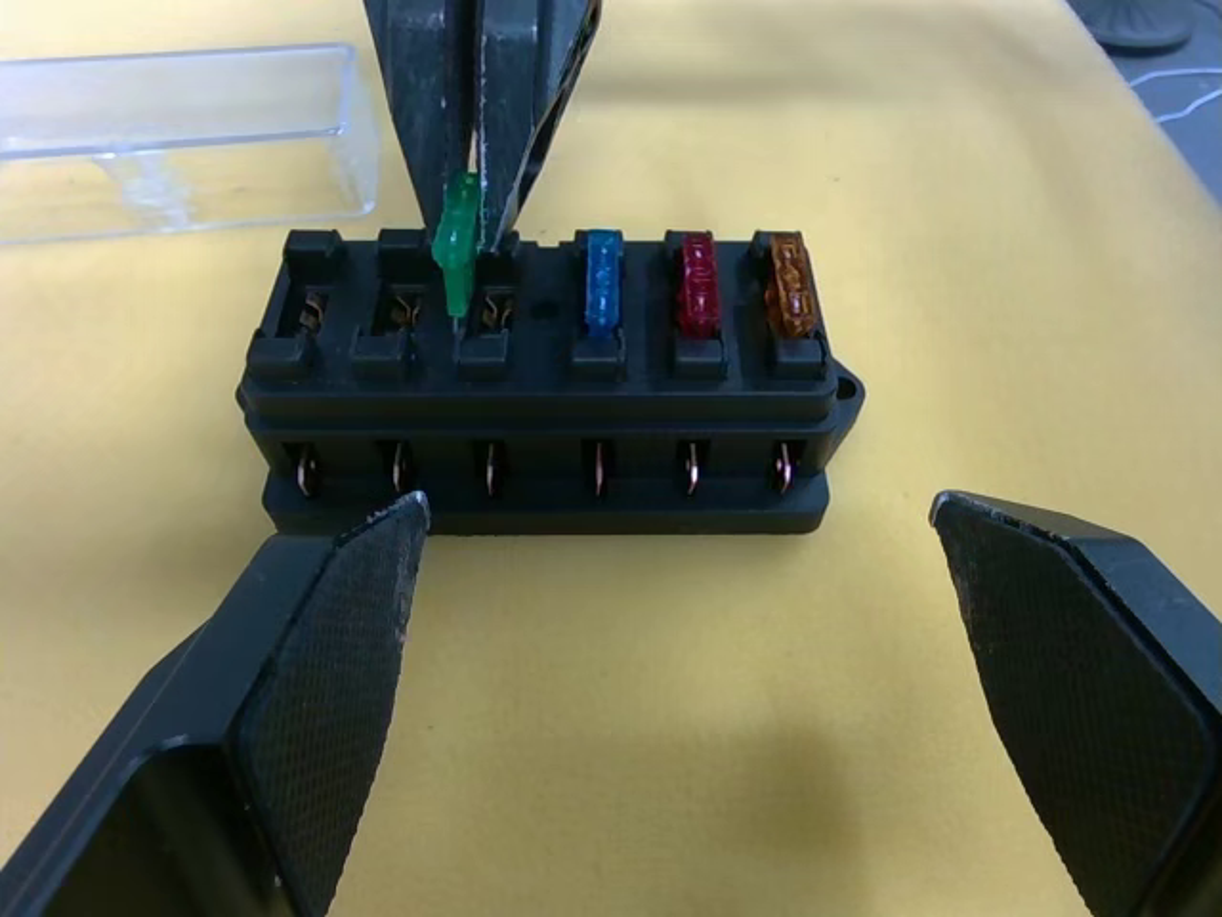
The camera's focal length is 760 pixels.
If a reach ended at the green fuse at pixel 455,234 instead of the red fuse at pixel 697,316, which way must the arm go to fix it, left or right?
=> Right
Sweeping your gaze from the left side of the picture, which of the red fuse at pixel 697,316 or the green fuse at pixel 455,234 would you notice later?
=> The red fuse
